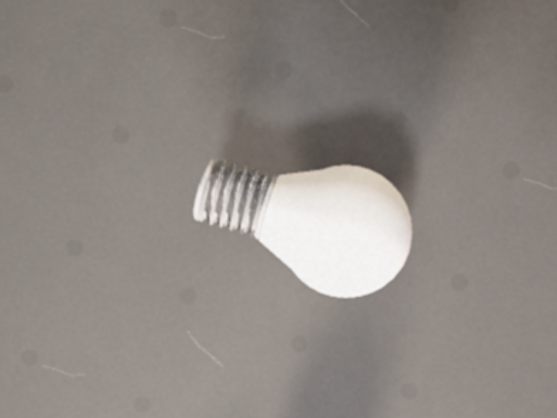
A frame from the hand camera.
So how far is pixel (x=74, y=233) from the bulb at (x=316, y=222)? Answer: 11.5 centimeters
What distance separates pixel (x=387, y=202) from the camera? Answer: 19.6 centimeters
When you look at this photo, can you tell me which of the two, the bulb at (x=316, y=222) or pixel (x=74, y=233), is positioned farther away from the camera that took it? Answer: pixel (x=74, y=233)
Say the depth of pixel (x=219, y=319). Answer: 24.7 centimeters
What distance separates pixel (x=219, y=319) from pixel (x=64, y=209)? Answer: 8.1 centimeters
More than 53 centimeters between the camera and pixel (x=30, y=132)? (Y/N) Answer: N
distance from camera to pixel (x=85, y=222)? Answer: 24.8 centimeters
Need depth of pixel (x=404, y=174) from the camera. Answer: 23.6 centimeters
